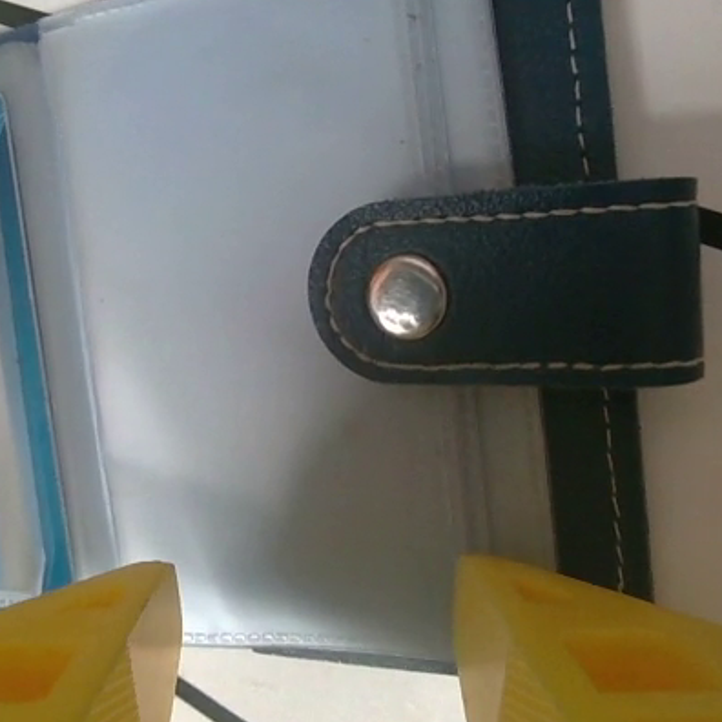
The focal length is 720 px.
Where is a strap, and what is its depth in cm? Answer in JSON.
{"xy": [562, 285], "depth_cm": 7.5}
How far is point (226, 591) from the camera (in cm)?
11.0
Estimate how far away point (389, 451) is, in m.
0.095
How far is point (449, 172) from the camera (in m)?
0.088
